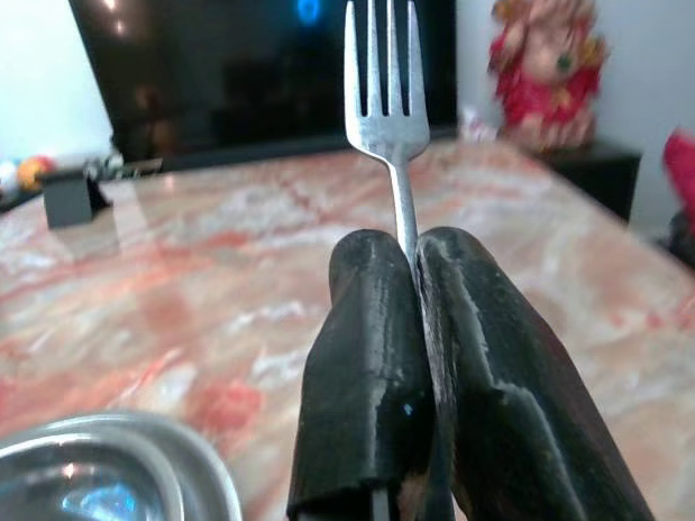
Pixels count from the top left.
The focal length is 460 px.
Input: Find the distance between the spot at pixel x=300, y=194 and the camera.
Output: 65.3 centimeters
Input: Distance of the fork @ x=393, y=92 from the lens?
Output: 12.6 centimeters
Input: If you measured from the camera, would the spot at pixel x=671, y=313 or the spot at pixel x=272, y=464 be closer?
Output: the spot at pixel x=272, y=464
